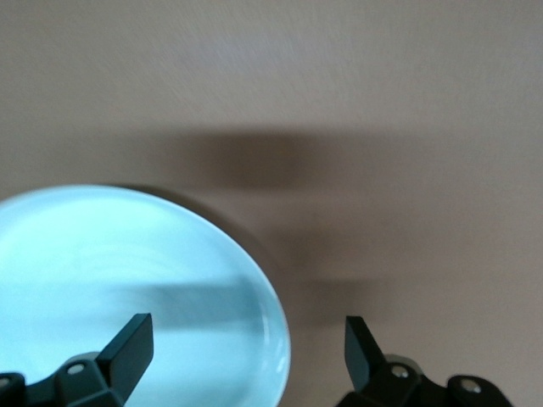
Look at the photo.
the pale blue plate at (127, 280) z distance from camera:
7.0 in
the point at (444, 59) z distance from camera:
6.3 in
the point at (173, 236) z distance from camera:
6.7 in
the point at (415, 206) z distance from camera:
7.0 in
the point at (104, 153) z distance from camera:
6.5 in
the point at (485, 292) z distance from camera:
7.6 in
